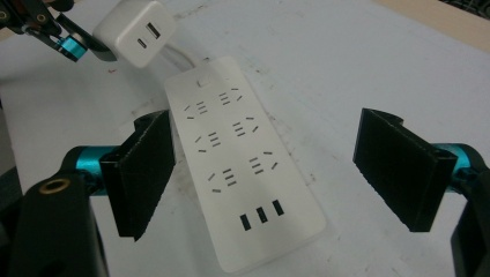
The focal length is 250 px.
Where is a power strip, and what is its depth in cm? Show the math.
Position in the image: (243, 167)
Opposite edges: (193, 180), (283, 142)
Apparent span = √((283 − 193)² + (180 − 142)²) = 98 px
Real span ≈ 8.6 cm
Distance = focal length × real span / apparent span = 250 × 8.6 / 98 = 21.9 cm
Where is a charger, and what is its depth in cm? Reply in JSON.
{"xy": [135, 27], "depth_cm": 17.9}
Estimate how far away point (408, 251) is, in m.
0.197
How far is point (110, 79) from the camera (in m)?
0.344
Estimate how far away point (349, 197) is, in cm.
22.4
